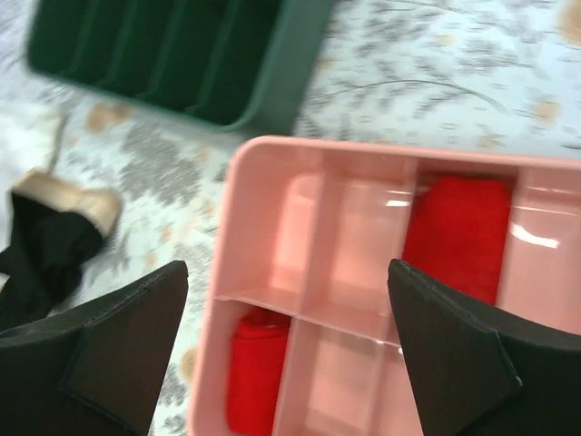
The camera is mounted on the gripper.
The surface at (340, 371) lies at a distance from the surface at (457, 223) of about 15.8 cm.
The front-to-back separation from the surface at (26, 419) back to the surface at (457, 223) is 16.1 cm.
The estimated depth of the surface at (221, 83) from the camera is 29.5 cm.
Depth comparison of the surface at (529, 39) and the surface at (118, 392): the farther is the surface at (529, 39).
Looking through the camera, the surface at (340, 371) is about 29.8 cm away.
The range from the camera to the surface at (144, 129) is 40.8 cm.
